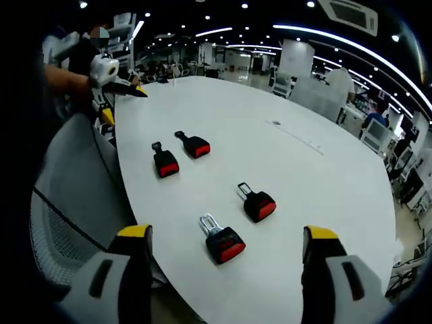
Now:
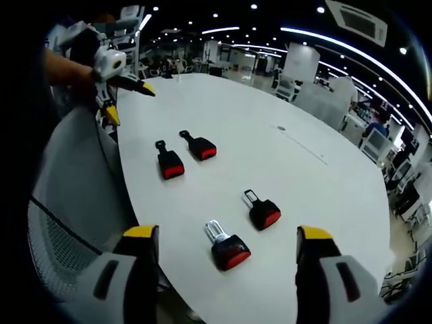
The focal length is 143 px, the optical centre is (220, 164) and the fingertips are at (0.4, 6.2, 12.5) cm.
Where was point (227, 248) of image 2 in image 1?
[221, 240]
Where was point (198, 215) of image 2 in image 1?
[193, 210]
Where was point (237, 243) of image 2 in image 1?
[231, 235]
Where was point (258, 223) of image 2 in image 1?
[253, 215]
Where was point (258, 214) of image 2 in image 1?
[252, 206]
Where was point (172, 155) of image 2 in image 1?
[167, 154]
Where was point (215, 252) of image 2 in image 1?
[209, 244]
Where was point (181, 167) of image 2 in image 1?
[175, 165]
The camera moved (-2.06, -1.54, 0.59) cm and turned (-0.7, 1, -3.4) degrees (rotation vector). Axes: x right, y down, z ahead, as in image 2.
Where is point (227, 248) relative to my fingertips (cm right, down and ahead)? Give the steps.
In image 1: (221, 240)
Lens distortion: too large to triangulate
Estimated depth: about 18.8 cm
Right of the camera: about 1.1 cm
Down from the camera: about 12.7 cm
Offset = (right, down, depth) - fingertips = (1.1, 12.7, 18.8) - (0.4, 6.2, 12.5) = (0.7, 6.5, 6.3) cm
Between the fingers? no
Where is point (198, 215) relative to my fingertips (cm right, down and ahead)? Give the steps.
In image 1: (193, 210)
Lens distortion: too large to triangulate
Estimated depth: about 25.3 cm
Right of the camera: about -4.0 cm
Down from the camera: about 9.6 cm
Offset = (right, down, depth) - fingertips = (-4.0, 9.6, 25.3) - (0.4, 6.2, 12.5) = (-4.4, 3.4, 12.8) cm
Between the fingers? no
